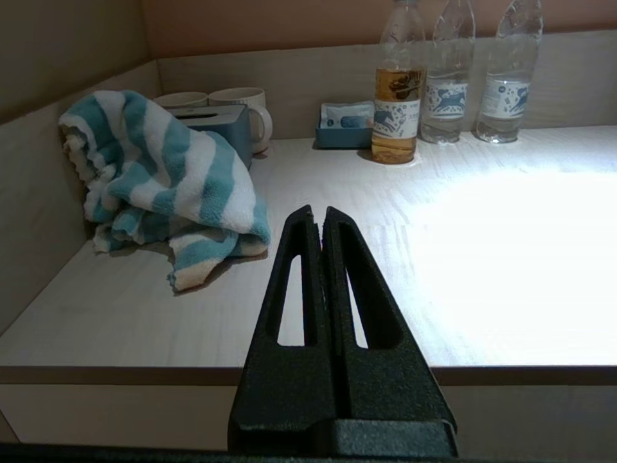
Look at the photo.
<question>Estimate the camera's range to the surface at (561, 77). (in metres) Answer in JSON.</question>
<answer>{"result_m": 0.707}</answer>
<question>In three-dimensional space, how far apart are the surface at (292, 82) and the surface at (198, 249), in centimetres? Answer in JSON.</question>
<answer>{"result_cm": 42.1}</answer>
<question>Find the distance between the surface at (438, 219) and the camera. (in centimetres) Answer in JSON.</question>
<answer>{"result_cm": 47.6}</answer>
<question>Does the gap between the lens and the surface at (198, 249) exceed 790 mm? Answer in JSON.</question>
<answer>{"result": false}</answer>
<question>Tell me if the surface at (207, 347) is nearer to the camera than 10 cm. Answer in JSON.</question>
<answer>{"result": false}</answer>
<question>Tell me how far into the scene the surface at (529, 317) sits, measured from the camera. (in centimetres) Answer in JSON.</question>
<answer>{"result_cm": 33.2}</answer>
